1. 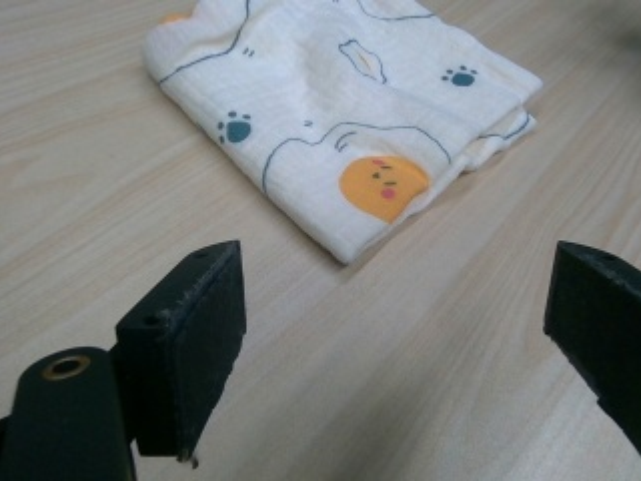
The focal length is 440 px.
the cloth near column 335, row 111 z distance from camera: 19.1 centimetres
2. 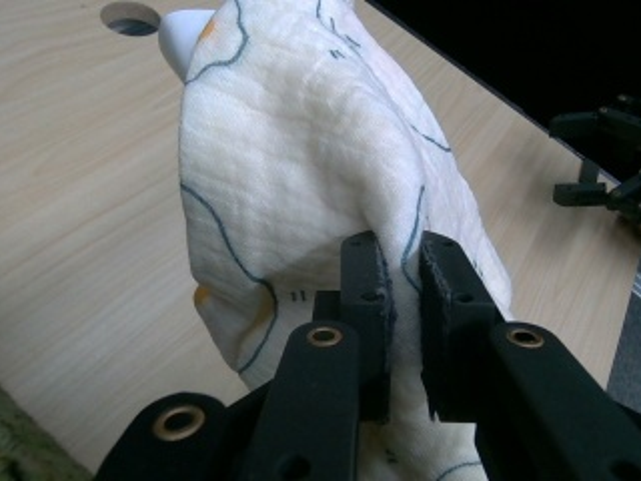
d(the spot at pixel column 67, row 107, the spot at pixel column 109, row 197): 8.7 centimetres
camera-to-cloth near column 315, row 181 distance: 10.9 centimetres
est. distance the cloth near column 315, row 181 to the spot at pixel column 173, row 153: 26.0 centimetres
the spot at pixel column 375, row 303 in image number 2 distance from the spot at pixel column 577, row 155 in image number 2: 50.8 centimetres
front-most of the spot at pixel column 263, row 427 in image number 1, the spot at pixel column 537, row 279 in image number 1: the spot at pixel column 263, row 427 in image number 1
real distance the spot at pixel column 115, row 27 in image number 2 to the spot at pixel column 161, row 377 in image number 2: 31.3 centimetres
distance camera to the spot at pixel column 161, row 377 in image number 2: 25.8 centimetres
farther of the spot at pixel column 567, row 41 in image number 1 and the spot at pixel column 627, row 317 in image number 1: the spot at pixel column 567, row 41 in image number 1
